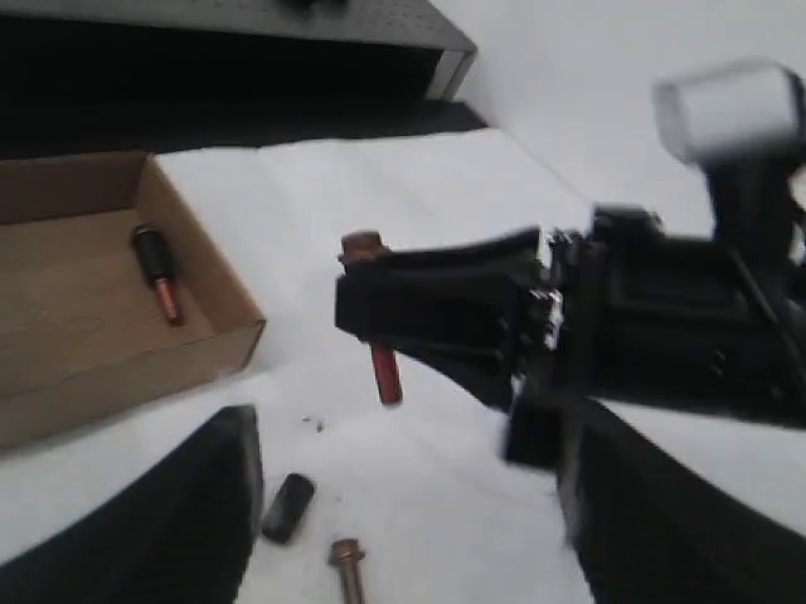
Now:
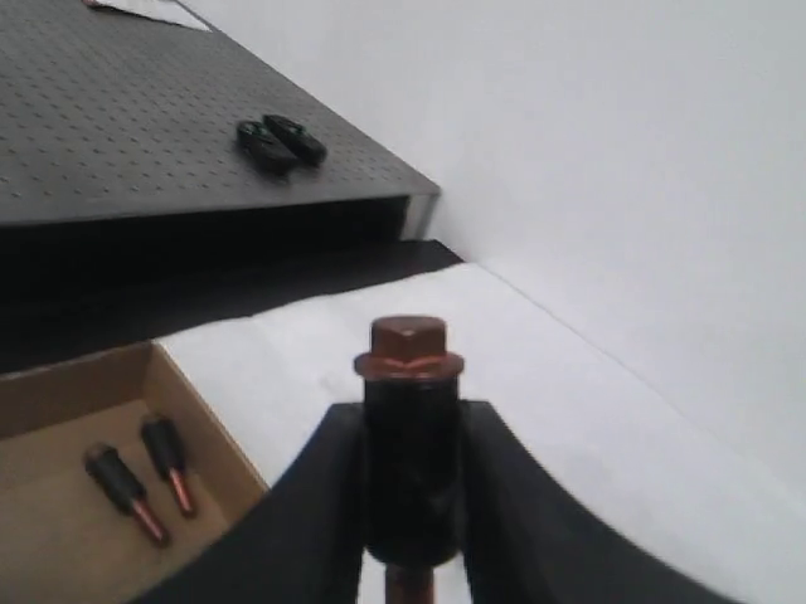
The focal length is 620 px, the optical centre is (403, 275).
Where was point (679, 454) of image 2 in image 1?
hidden
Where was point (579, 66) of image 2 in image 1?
out of view
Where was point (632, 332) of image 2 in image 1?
hidden
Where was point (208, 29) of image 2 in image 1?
out of view
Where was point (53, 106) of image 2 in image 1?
out of view
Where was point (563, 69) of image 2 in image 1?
out of view
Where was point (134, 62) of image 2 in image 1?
out of view
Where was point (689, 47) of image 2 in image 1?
out of view
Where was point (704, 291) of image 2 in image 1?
out of view
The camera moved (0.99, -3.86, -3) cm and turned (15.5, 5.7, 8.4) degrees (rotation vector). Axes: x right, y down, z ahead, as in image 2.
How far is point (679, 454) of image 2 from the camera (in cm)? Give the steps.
In image 1: hidden, so can't triangulate
Estimated depth ≈ 58.9 cm
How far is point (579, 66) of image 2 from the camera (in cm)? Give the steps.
In image 1: out of view, so can't triangulate
Estimated depth ≈ 66.3 cm
